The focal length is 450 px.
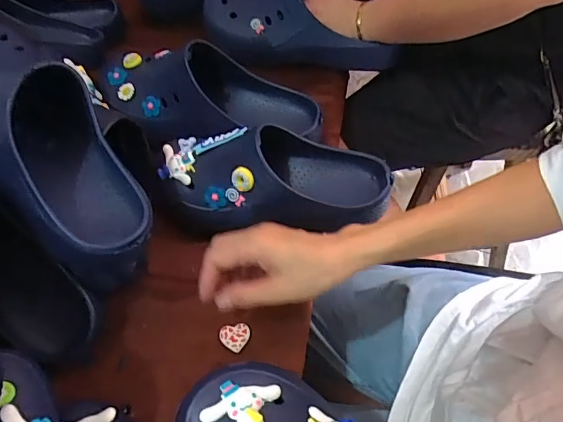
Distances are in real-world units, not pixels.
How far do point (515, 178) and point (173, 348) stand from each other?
359 mm

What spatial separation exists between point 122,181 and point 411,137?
1.423ft

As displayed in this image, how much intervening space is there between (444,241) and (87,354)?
0.36 m

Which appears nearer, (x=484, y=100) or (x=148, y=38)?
(x=484, y=100)

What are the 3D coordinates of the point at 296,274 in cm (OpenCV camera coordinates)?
(1.3, 5.3, 37.3)

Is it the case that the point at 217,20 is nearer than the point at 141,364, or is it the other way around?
the point at 141,364

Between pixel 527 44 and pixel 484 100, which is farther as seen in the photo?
pixel 484 100

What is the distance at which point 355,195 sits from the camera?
512 millimetres

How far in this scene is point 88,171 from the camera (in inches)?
16.51

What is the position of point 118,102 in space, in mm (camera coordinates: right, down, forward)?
(-209, -139, 581)

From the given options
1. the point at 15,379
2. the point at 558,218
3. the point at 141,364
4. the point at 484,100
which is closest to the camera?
the point at 15,379

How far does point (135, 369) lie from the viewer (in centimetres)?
44.6

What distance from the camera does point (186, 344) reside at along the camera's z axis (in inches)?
18.02

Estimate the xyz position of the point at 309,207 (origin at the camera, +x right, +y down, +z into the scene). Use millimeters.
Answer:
(29, -4, 471)

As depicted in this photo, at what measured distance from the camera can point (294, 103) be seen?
574mm

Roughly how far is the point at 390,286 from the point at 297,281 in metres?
0.24

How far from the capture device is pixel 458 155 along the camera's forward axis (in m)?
0.69

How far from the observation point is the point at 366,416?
0.55m

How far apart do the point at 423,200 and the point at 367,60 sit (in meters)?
0.37

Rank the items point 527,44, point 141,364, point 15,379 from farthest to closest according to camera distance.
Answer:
point 527,44 > point 141,364 > point 15,379

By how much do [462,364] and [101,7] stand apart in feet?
2.40

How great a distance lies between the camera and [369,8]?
23.76 inches

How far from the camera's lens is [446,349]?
20.37 inches
